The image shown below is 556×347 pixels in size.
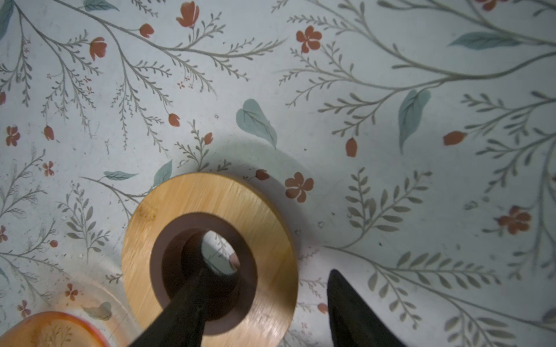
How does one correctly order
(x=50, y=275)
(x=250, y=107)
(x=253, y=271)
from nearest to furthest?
(x=253, y=271) < (x=250, y=107) < (x=50, y=275)

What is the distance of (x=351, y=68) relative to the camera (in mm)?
110

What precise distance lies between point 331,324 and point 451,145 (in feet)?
0.341

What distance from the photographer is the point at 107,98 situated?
14.2 cm

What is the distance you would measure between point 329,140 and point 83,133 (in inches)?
7.00

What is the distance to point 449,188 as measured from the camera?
10.2cm

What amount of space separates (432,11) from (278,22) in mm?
81

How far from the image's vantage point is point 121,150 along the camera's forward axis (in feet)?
0.463

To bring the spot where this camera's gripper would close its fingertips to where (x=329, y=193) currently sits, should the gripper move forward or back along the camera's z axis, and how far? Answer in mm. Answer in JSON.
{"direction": "forward", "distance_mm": 20}

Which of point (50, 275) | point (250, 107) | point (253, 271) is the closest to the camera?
point (253, 271)

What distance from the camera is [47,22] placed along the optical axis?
0.151 metres

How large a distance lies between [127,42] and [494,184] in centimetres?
23.5

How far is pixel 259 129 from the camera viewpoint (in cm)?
12.1

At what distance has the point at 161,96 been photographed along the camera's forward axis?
13.4cm

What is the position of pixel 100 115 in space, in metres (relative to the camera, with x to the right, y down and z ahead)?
(-0.124, -0.037, 0.144)

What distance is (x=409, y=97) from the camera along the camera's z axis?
0.105 meters

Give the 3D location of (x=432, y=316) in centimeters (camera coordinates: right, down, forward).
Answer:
(8.9, 7.5, 10.5)

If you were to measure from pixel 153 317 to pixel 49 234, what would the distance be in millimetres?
125

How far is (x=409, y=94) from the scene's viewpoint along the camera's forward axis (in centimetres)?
10.5

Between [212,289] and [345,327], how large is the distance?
0.255ft

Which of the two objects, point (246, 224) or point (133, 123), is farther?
point (133, 123)

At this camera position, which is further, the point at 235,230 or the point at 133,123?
the point at 133,123

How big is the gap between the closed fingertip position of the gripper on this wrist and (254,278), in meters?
0.006

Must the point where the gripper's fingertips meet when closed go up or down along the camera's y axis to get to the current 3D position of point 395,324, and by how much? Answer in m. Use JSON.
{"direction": "down", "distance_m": 0.031}

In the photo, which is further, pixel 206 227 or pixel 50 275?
pixel 50 275

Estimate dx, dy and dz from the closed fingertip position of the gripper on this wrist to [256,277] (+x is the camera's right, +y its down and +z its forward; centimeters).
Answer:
(-0.5, 0.0, 0.2)

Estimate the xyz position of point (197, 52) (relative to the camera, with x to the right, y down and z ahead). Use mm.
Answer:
(-46, -71, 128)
